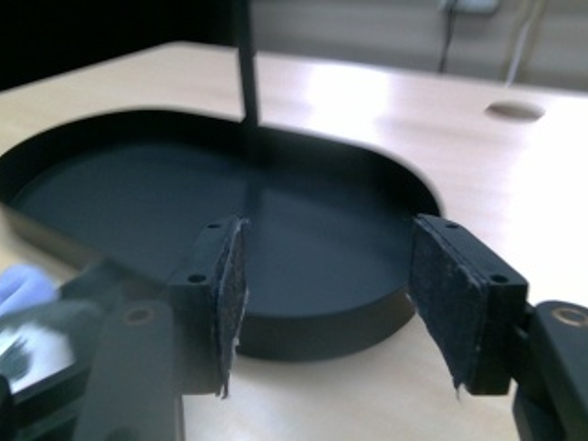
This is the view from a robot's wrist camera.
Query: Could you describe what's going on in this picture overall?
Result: A robot gripper's two dark fingers reach in from the bottom of the frame toward a black tray with rounded ends on a light wooden table. A dark upright post rises at the tray's far side, and light gleams off the tabletop behind it. Cables hang near the wall in the background, and something pale blue sits blurred at the left edge.
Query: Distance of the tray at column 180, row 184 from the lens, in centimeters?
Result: I'd say 28.8 cm.
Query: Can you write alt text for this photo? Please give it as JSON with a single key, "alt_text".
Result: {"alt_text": "View from a robot gripper with two dark fingers open in front of a black round-ended tray on a light wooden table."}
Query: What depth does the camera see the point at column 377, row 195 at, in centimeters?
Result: Depth: 26.2 cm.
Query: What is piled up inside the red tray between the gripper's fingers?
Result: The tray is actually black, and the part of it in view looks empty.
